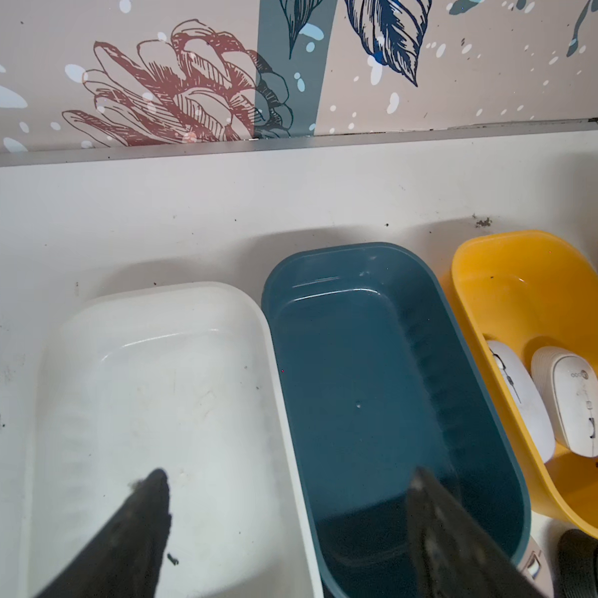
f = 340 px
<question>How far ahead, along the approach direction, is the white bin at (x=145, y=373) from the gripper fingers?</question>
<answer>16.8 cm</answer>
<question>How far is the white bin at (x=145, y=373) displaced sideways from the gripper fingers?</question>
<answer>12.1 cm left</answer>
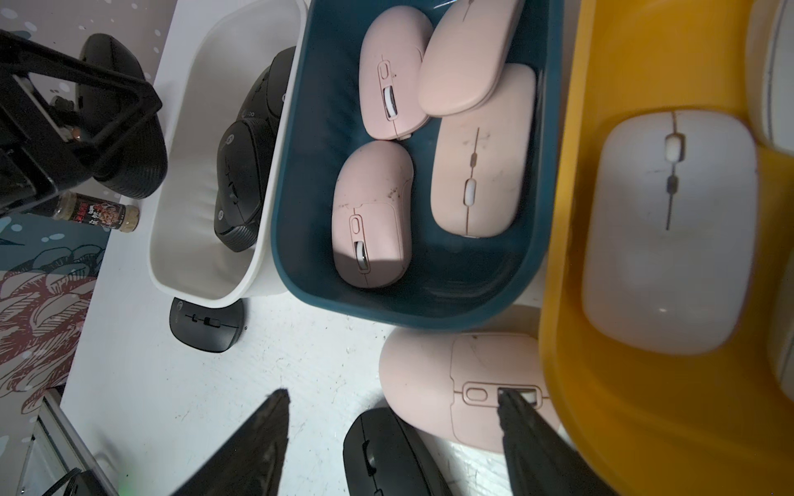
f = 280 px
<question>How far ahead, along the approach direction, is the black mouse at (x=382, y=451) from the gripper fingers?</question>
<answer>3.8 cm</answer>
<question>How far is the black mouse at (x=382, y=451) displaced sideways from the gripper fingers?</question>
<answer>0.8 cm left</answer>
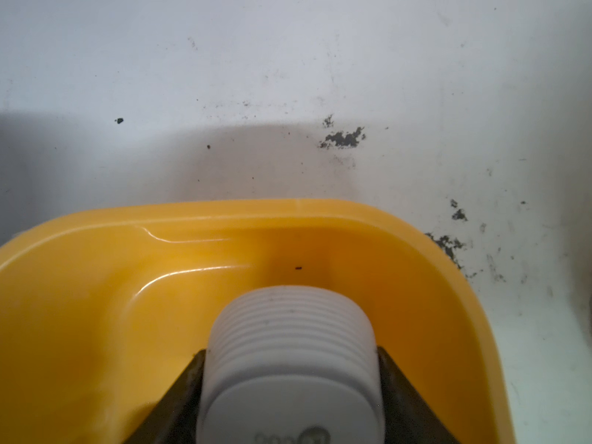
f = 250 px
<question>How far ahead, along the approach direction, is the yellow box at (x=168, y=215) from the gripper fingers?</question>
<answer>0.7 cm</answer>
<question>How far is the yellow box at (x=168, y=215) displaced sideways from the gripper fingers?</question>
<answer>3.8 cm left</answer>
